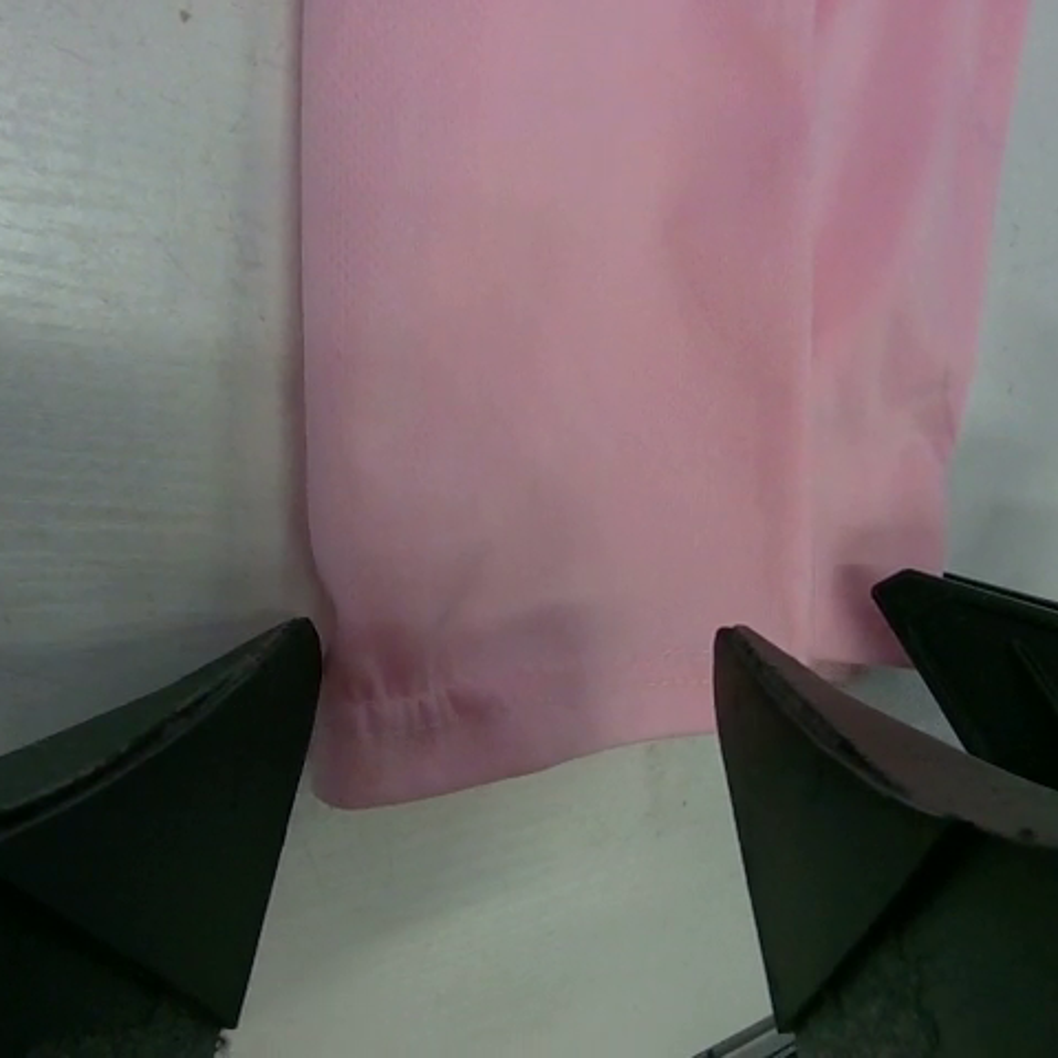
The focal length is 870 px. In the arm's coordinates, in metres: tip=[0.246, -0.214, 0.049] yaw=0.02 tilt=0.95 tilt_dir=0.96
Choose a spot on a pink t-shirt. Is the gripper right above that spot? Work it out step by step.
Pink t-shirt: pixel (646, 254)
Going straight down, the gripper lands at: (432, 606)
Gap right in the image ≈ 0.055 m
Gap up in the image ≈ 0.072 m
Image right, in the arm's axes = (cos(yaw), sin(yaw)) = (cos(0.02), sin(0.02)) = (1.000, 0.020)
Image up, in the arm's axes = (-sin(yaw), cos(yaw)) = (-0.020, 1.000)
Move = gap right × image right + gap up × image up = 0.055 × (1.000, 0.020) + 0.072 × (-0.020, 1.000) = (0.054, 0.073) m
New position = tip + move = (0.246, -0.214) + (0.054, 0.073) = (0.300, -0.141) m
Length of the move = √(0.054² + 0.073²) = 0.091 m
Lined up (within 0.02 m)? 0.091 ≥ 0.02, so no
